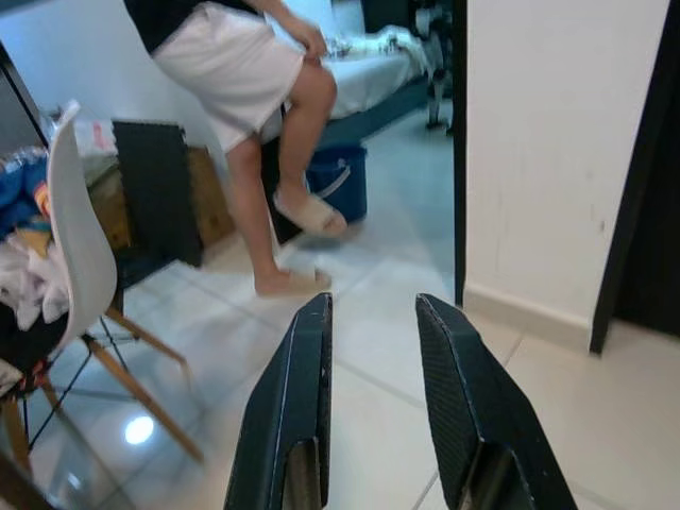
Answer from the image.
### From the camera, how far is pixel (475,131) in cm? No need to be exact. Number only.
98

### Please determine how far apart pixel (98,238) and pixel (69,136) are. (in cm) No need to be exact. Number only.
18

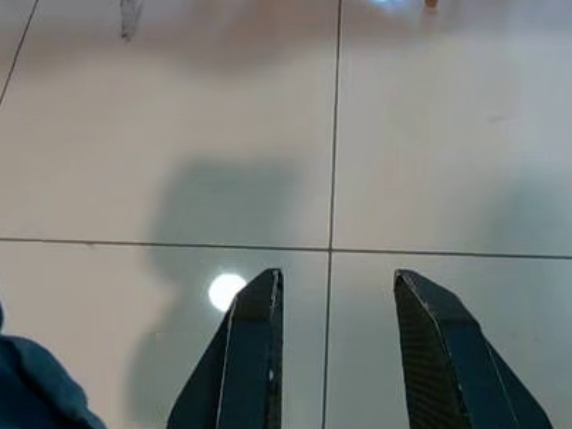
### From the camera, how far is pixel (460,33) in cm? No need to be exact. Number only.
94

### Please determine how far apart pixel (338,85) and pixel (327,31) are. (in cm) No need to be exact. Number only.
11

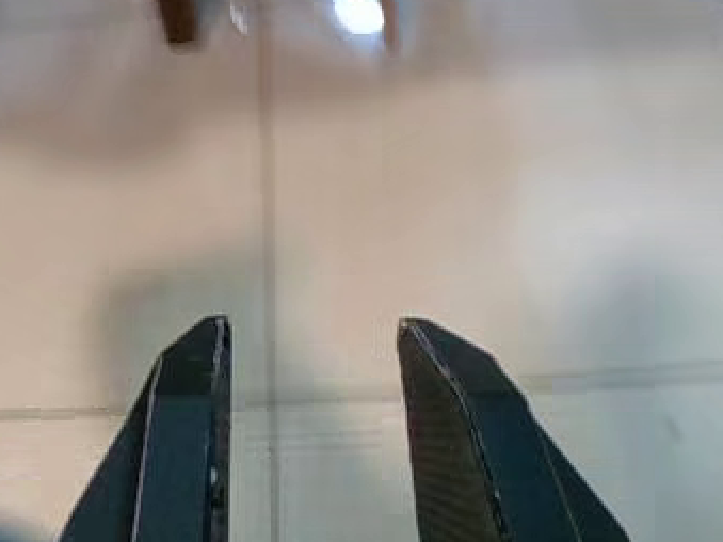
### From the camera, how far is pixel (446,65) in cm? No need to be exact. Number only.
104

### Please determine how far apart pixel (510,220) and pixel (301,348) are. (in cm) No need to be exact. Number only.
26

